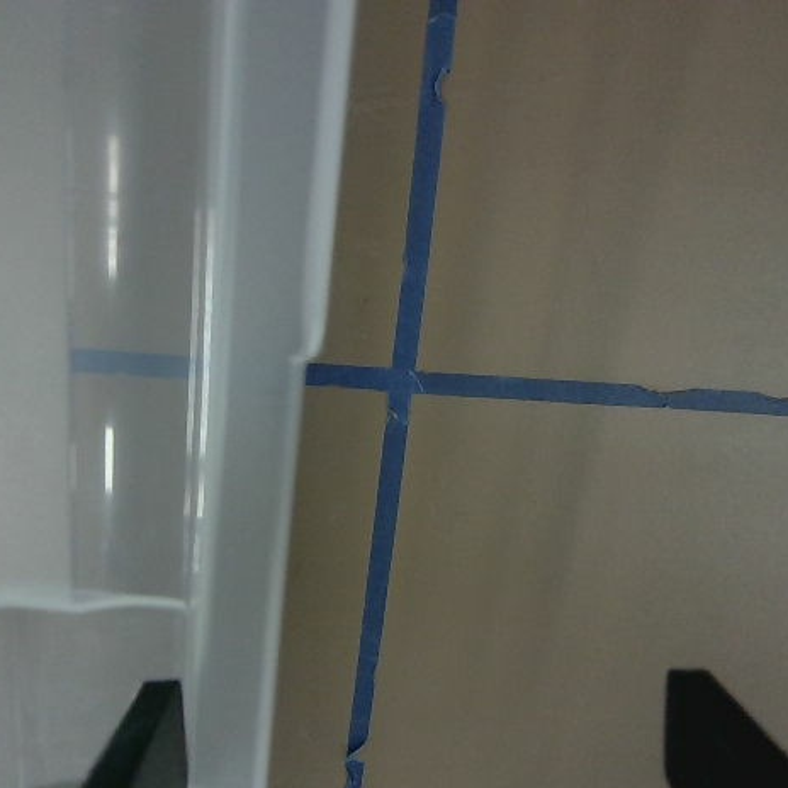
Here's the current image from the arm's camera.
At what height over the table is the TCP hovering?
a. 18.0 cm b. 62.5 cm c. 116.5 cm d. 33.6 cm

a

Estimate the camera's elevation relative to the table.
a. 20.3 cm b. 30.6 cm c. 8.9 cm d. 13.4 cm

b

